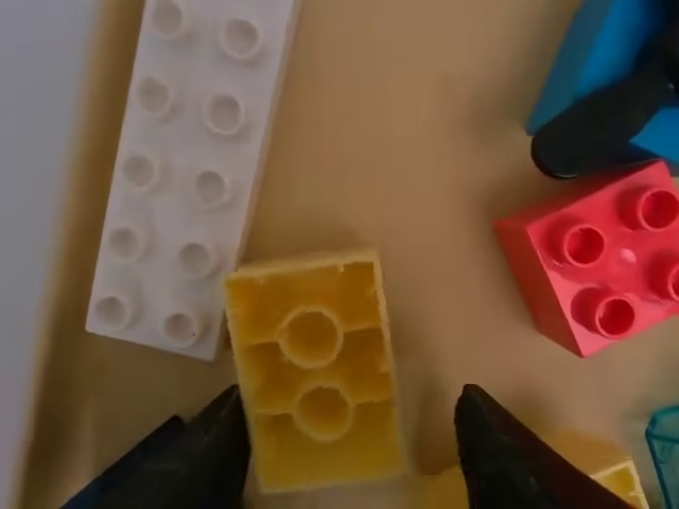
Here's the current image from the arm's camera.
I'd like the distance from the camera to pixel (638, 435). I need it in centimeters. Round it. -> Estimated at 11 centimeters.
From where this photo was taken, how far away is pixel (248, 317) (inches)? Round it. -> 3 inches, roughly.
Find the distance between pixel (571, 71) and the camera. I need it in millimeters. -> About 90 millimeters from the camera.
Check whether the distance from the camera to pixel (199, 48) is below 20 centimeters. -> yes
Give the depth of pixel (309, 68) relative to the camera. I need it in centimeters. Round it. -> Looks like 10 centimeters.
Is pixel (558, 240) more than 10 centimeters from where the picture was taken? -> no
